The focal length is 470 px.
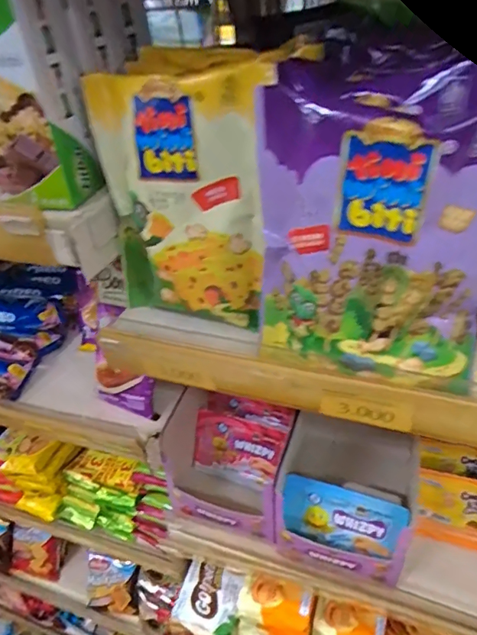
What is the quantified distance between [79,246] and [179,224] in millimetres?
63

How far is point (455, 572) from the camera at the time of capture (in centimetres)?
42.6

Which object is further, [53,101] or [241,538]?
[241,538]

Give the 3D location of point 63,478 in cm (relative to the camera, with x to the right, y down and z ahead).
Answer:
(-20.3, 18.8, 55.3)

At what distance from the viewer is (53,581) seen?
0.76 metres

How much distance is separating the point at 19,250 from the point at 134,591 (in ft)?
1.99

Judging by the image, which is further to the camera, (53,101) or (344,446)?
(344,446)

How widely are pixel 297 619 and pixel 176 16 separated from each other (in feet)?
2.14

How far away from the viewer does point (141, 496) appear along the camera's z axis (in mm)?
521

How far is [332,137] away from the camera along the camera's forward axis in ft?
0.69

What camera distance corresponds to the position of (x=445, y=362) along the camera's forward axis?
0.825 ft

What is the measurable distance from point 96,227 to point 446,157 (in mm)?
199

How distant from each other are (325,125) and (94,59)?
0.574ft

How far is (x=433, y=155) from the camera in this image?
192mm

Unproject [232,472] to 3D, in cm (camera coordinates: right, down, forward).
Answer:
(-0.7, 16.4, 50.4)

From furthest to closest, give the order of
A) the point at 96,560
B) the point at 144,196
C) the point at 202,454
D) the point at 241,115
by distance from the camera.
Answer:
1. the point at 96,560
2. the point at 202,454
3. the point at 144,196
4. the point at 241,115

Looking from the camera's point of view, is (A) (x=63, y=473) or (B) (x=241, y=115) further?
(A) (x=63, y=473)

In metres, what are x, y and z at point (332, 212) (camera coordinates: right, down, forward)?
(0.045, -0.050, 0.224)

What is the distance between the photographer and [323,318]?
9.66 inches

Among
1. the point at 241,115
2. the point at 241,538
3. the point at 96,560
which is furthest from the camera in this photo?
the point at 96,560

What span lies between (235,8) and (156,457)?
0.43 metres

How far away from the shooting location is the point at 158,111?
10.18 inches

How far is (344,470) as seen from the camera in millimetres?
509
